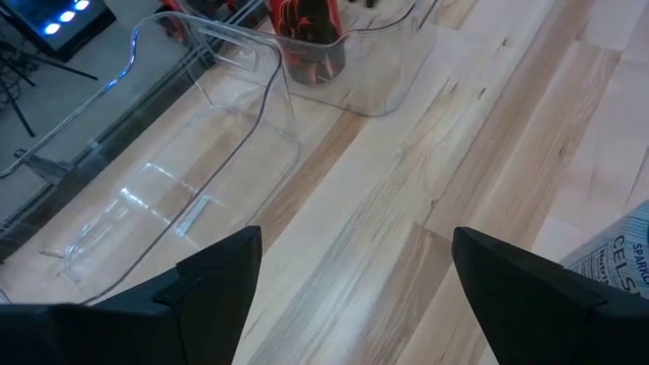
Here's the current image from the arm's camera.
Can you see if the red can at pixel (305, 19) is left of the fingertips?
yes

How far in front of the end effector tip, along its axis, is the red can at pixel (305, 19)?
approx. 23.8 centimetres

